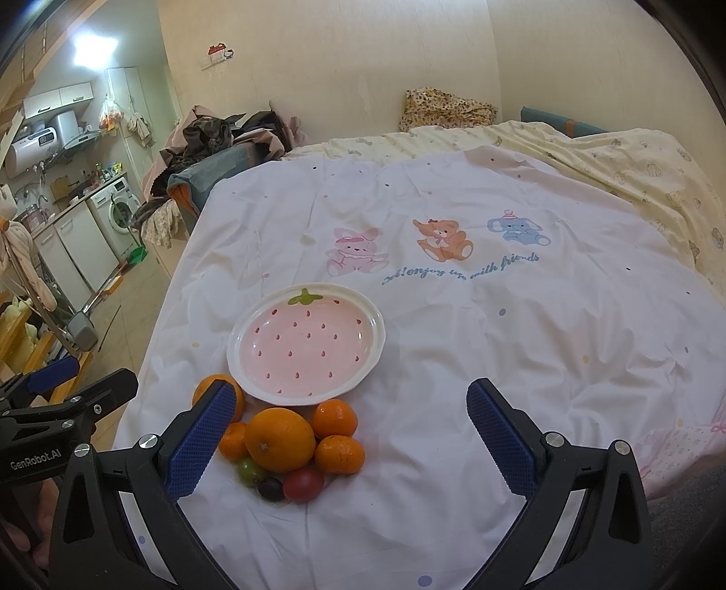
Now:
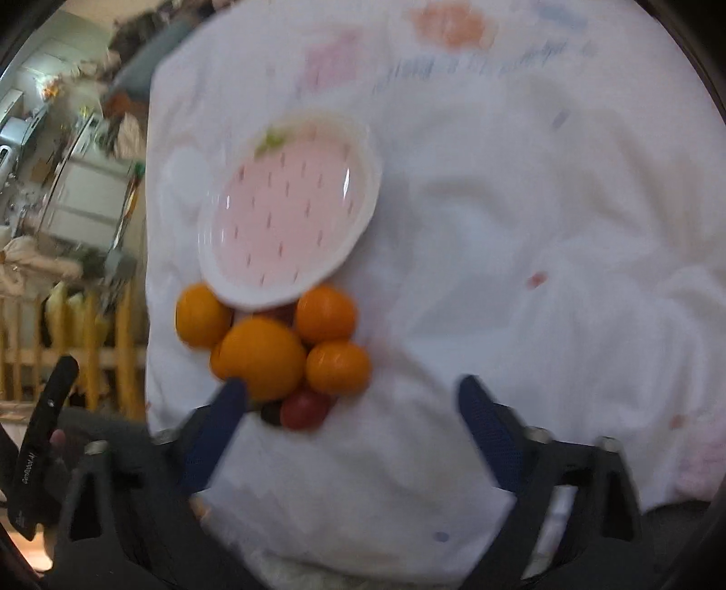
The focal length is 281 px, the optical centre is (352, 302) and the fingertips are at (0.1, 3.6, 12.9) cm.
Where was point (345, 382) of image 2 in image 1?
[349, 461]
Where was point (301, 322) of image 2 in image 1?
[318, 418]
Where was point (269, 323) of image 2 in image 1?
[293, 412]
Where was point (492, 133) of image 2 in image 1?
[458, 321]
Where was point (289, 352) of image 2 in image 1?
[307, 435]
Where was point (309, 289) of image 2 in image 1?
[325, 400]
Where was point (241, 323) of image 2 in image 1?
[268, 409]
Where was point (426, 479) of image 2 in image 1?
[407, 532]
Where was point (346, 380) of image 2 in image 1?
[350, 459]
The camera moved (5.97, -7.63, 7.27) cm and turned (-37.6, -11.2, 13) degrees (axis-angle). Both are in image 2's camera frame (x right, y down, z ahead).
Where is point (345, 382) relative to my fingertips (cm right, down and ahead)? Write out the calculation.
Match in image 1: (349, 461)
Lens distortion: too large to triangulate
Depth by eye: about 16.5 cm
Right of the camera: about -0.4 cm
Down from the camera: about 4.9 cm
From the fingertips = (right, down, depth) - fingertips = (-0.4, 4.9, 16.5) - (0.1, 3.6, 12.9) = (-0.5, 1.3, 3.6) cm
If I closed now, would that point be between the fingertips? no
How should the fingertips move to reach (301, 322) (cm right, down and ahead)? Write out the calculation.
Match in image 1: (318, 418)
Lens distortion: too large to triangulate
Depth by eye: about 18.8 cm
Right of the camera = (x - centre x) * depth / focal length = (301 - 352) * 18.8 / 281 = -3.4 cm
Down from the camera = (y - centre y) * depth / focal length = (322 - 302) * 18.8 / 281 = 1.3 cm
From the fingertips = (right, down, depth) - fingertips = (-3.4, 1.3, 18.8) - (0.1, 3.6, 12.9) = (-3.5, -2.3, 5.9) cm
If I closed now, would that point be between the fingertips? no
